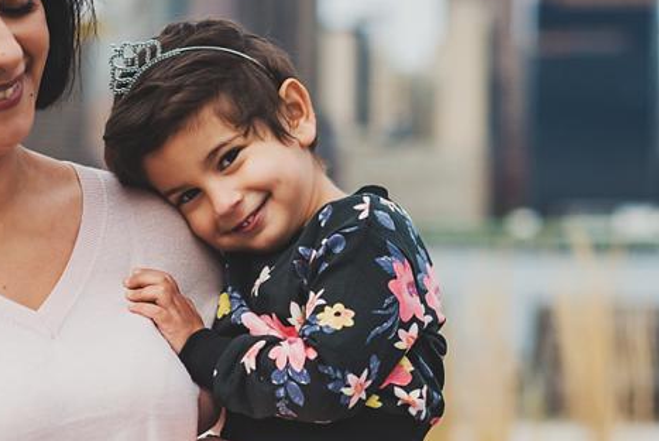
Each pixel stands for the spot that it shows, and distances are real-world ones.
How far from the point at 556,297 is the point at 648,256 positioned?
38.4ft

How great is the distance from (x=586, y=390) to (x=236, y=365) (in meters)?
2.50

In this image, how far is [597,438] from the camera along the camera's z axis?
395cm

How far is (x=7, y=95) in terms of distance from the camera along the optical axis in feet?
5.10

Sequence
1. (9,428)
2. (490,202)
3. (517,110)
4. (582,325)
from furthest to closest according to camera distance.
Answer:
(517,110), (490,202), (582,325), (9,428)

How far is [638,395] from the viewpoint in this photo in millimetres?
4307

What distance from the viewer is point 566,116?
75.5 meters

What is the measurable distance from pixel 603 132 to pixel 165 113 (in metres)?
76.0

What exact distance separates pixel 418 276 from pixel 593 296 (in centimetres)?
242

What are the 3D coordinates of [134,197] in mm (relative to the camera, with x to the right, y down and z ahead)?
(-264, -31, 1798)

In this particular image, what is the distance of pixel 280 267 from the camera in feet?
5.59

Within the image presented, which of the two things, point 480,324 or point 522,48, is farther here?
point 522,48

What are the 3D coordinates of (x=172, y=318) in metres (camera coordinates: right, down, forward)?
(-0.20, 0.12, 1.68)

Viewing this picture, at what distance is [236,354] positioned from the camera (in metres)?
1.62

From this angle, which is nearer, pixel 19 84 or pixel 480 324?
pixel 19 84

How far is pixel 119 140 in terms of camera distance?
1739 millimetres

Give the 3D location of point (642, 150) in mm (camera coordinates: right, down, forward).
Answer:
(18074, -4028, 76379)

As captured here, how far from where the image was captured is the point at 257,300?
172 cm

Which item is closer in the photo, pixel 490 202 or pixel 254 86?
pixel 254 86

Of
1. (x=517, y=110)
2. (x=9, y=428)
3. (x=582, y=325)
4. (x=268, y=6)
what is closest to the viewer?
(x=9, y=428)

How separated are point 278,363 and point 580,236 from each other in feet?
9.44

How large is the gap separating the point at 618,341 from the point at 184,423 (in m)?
3.34

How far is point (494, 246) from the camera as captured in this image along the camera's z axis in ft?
16.4
